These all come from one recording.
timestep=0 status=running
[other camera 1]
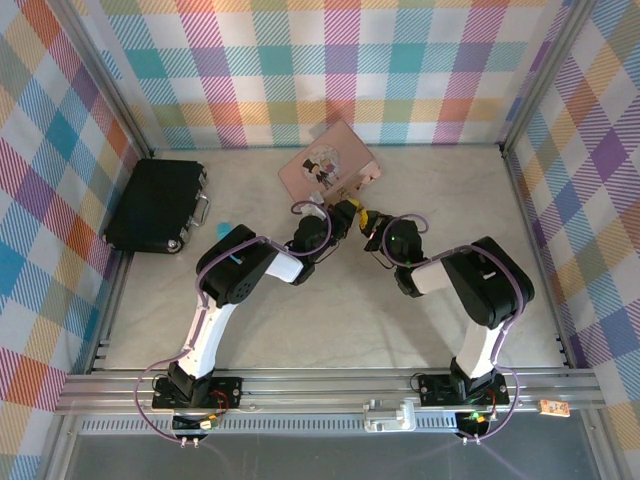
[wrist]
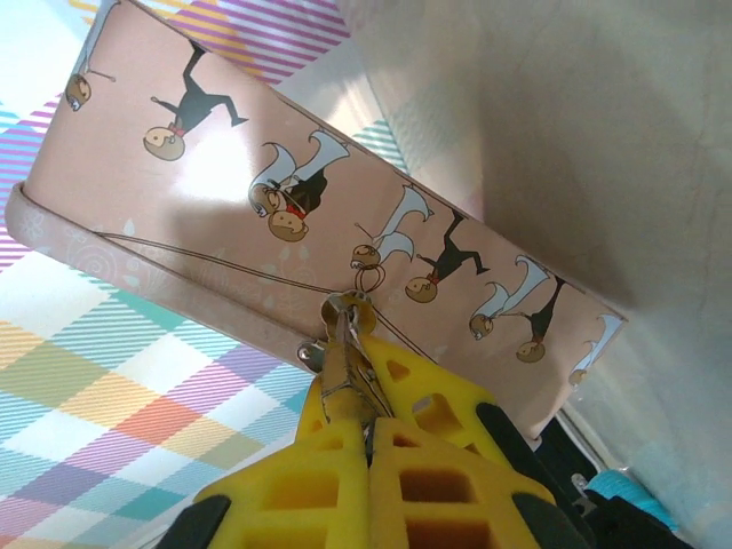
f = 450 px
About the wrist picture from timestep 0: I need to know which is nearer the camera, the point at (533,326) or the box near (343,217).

The box near (343,217).

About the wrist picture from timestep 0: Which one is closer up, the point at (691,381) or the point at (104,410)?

The point at (691,381).

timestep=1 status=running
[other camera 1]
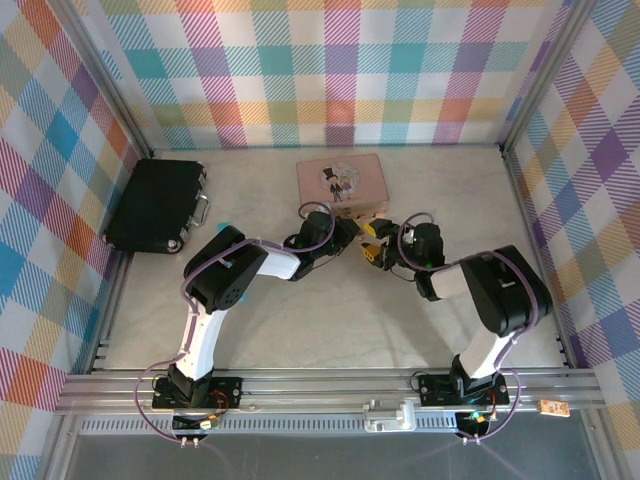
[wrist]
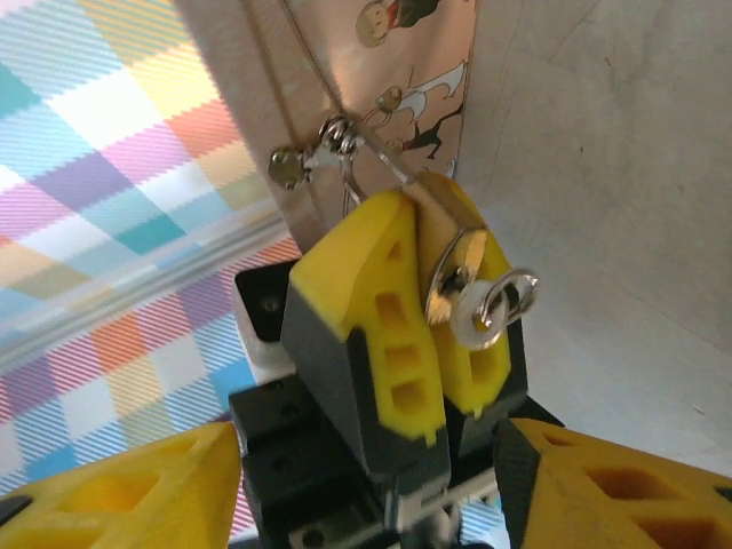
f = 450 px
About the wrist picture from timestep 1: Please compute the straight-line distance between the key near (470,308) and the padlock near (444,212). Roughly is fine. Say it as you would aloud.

Two centimetres.

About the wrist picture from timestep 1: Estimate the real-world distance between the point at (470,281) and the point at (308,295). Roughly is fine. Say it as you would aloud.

Four centimetres.

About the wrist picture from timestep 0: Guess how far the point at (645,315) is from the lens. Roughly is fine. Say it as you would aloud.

Twenty centimetres.

